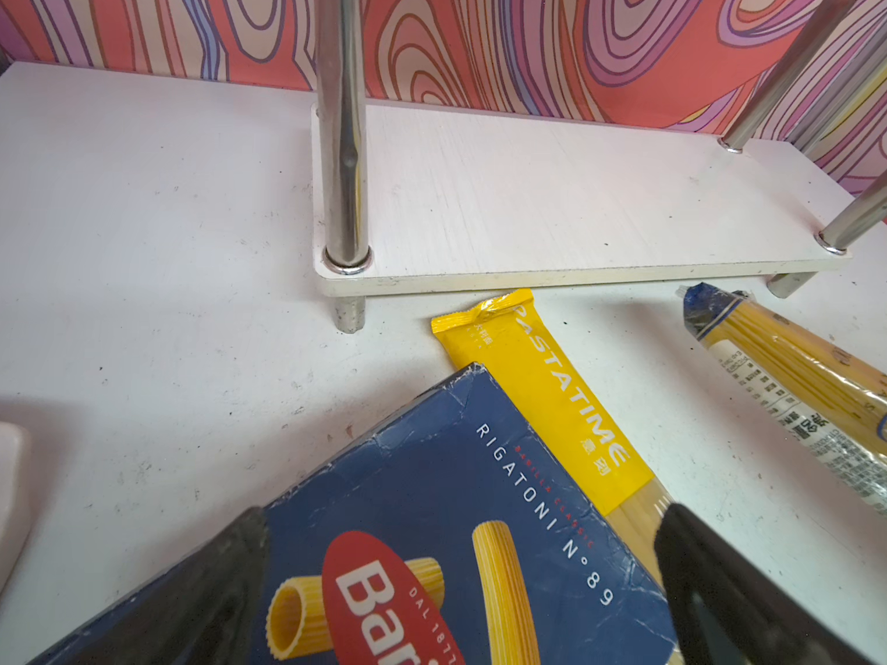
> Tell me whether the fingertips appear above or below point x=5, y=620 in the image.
In the image, the fingertips are above point x=5, y=620.
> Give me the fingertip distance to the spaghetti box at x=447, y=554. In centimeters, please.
The gap is 8.0 cm.
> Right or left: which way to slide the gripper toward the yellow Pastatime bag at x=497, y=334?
Right, no doubt.
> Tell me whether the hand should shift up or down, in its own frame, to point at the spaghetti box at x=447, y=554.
For pointing at the spaghetti box at x=447, y=554, the required vertical shift in the gripper's own frame is down.
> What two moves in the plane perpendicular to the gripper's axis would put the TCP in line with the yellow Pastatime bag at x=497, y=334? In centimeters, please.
It's 3.0 cm right and 5.4 cm down in the gripper's frame.
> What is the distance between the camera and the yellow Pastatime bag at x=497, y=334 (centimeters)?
The depth is 28.2 cm.
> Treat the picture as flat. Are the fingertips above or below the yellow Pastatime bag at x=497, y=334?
In the picture, the fingertips are below the yellow Pastatime bag at x=497, y=334.
